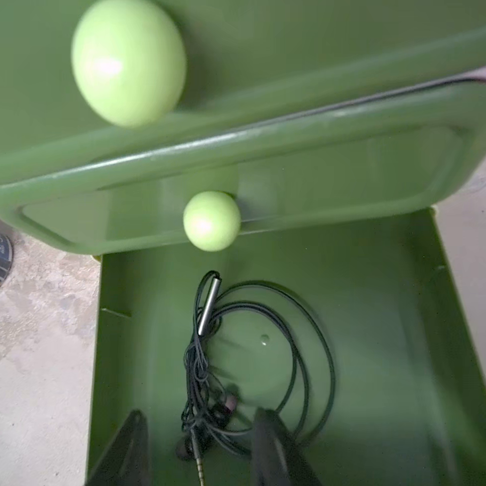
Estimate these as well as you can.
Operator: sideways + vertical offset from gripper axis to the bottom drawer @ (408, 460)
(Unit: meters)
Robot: 0.113 meters right; 0.096 meters down
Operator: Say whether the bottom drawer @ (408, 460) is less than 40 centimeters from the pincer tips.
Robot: Yes
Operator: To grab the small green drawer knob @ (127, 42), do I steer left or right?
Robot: Left
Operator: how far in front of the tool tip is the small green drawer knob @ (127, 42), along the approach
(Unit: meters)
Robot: 0.015 meters
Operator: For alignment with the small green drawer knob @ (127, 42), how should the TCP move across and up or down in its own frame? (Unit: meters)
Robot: 0.015 meters left; 0.090 meters up
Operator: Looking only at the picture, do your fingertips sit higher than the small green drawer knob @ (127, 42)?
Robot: No
